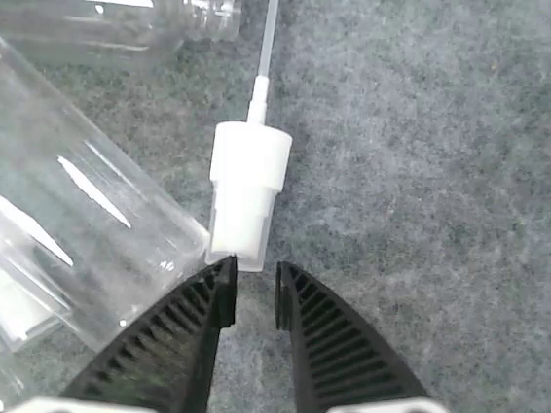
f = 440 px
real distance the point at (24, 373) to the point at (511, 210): 163 millimeters
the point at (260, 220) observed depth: 130 millimeters
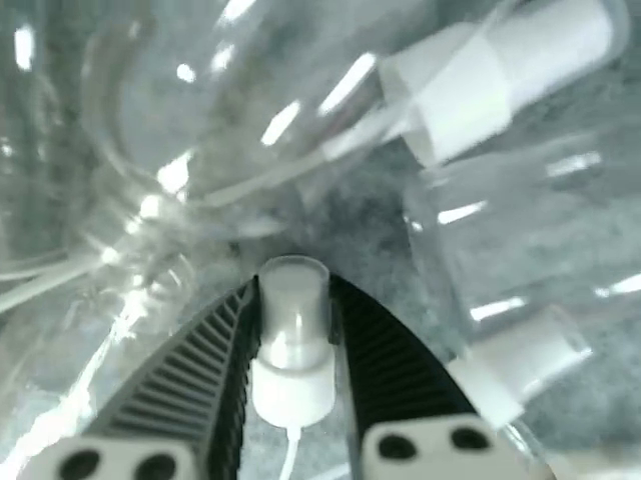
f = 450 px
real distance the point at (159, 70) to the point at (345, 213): 53 millimeters
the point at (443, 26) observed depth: 93 millimeters
